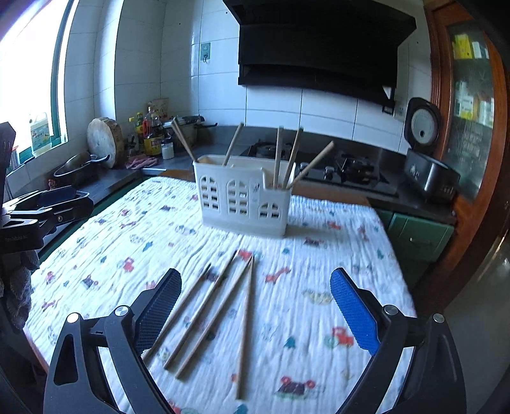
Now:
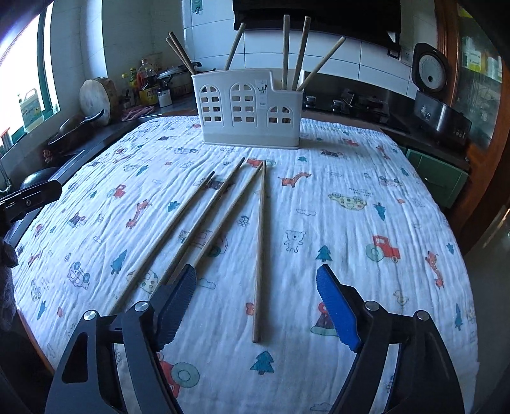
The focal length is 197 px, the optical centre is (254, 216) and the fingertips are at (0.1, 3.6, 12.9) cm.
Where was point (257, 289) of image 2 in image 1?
[240, 365]
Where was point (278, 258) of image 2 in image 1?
[256, 344]
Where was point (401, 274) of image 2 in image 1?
[351, 357]
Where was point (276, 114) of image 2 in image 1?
[266, 210]
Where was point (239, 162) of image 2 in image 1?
[232, 255]
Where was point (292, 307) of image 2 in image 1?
[263, 378]
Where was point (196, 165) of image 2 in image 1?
[195, 251]
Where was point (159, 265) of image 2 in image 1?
[169, 341]
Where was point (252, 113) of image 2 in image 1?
[246, 207]
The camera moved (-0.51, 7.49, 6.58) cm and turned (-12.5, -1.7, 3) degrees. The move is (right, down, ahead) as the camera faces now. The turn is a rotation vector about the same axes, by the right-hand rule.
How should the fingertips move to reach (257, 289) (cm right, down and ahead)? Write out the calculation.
In image 1: (240, 365)
Lens distortion: too large to triangulate
Depth ≈ 15.2 cm
Right of the camera ≈ 0.3 cm
Down from the camera ≈ 5.9 cm
Offset = (right, down, depth) − fingertips = (0.3, 5.9, 15.2) − (0.1, 3.6, 12.9) = (0.2, 2.3, 2.3) cm
Between the fingers? no
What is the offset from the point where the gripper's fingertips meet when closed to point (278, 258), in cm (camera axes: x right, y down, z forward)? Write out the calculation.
In image 1: (256, 344)
Lens distortion: too large to triangulate
Depth ≈ 17.5 cm
Right of the camera = (x − centre x) × depth / focal length = (278 − 254) × 17.5 / 197 = 2.1 cm
Down from the camera = (y − centre y) × depth / focal length = (258 − 216) × 17.5 / 197 = 3.7 cm
Offset = (right, down, depth) − fingertips = (2.1, 3.7, 17.5) − (0.1, 3.6, 12.9) = (2.0, 0.1, 4.6) cm
Between the fingers? no
